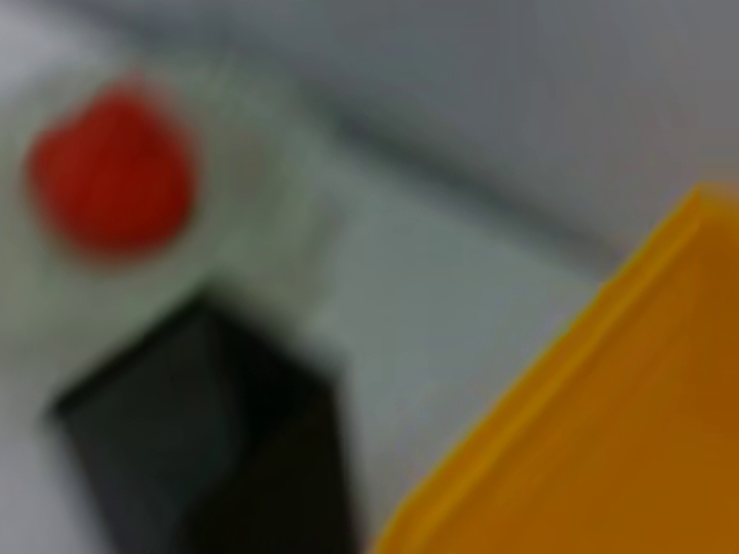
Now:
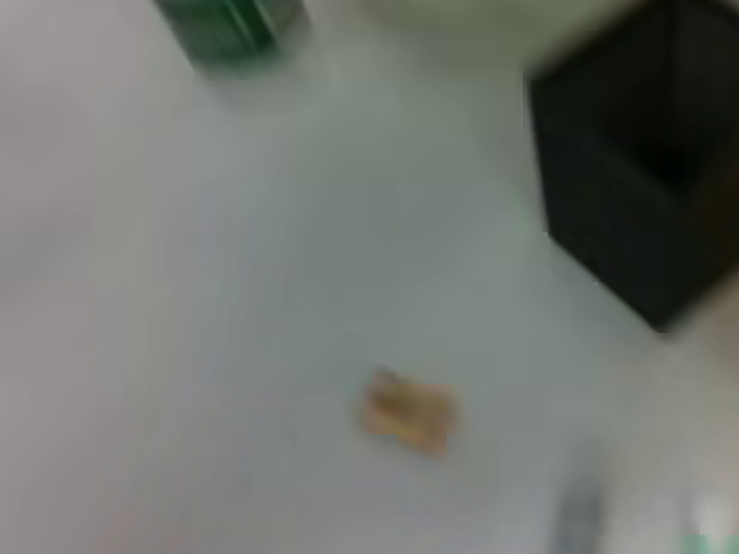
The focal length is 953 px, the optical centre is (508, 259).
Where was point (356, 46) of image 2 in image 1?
out of view
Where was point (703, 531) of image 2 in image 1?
out of view
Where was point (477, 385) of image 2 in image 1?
out of view
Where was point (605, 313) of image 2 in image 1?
out of view
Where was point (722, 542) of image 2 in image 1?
out of view
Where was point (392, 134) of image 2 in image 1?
out of view
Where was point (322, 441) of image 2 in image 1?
out of view
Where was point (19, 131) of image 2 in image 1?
out of view
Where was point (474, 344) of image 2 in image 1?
out of view
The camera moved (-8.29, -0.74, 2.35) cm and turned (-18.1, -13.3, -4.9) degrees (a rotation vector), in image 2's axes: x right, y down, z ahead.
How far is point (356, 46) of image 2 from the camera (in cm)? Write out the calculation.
Match in image 1: out of view, so can't triangulate
Depth ≈ 49.9 cm
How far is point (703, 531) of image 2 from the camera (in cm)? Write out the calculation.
Match in image 1: out of view, so can't triangulate
Depth ≈ 33.1 cm
